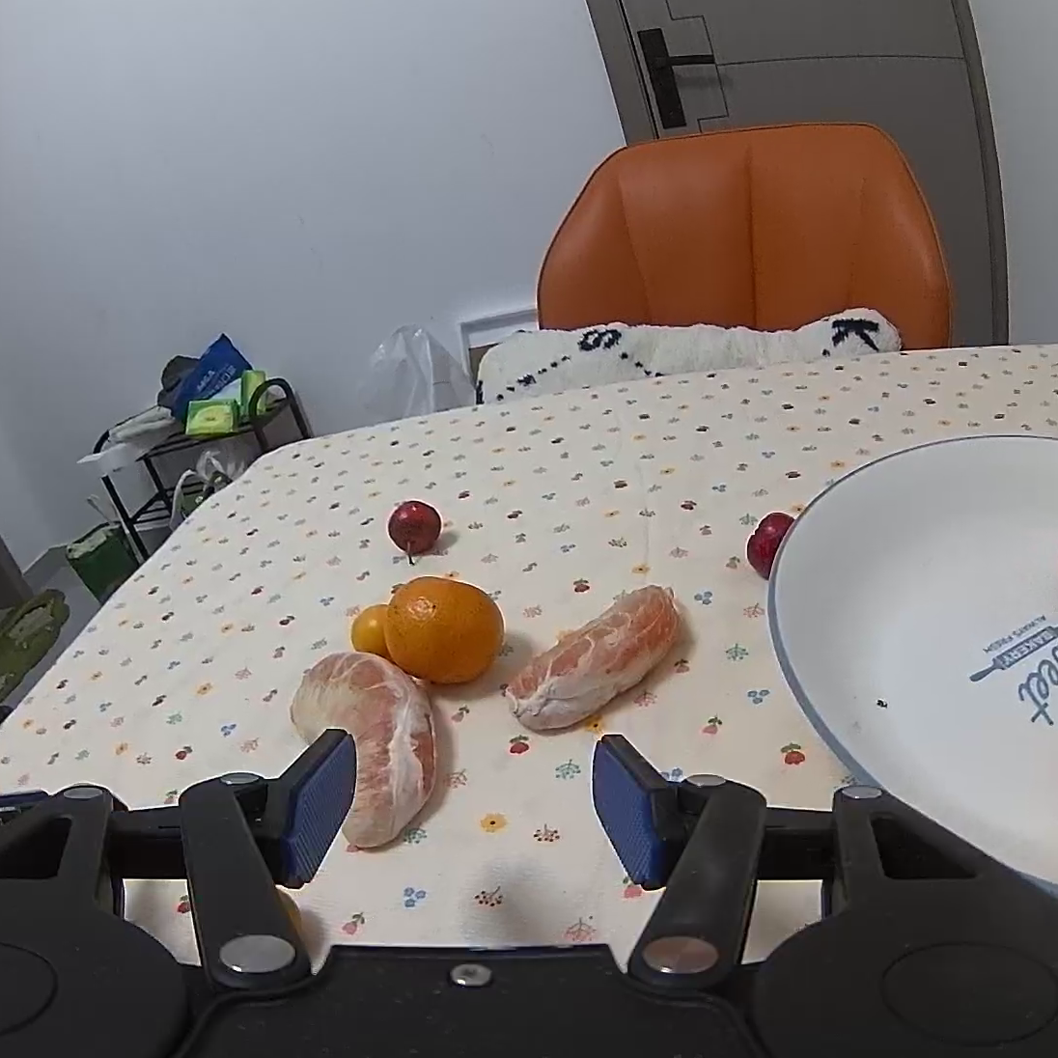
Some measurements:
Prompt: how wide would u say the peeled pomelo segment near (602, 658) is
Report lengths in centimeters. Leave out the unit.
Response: 2.5

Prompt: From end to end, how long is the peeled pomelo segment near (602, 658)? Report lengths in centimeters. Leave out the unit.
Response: 6.7

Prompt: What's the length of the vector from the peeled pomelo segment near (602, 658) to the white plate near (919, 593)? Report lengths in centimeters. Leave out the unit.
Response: 11.9

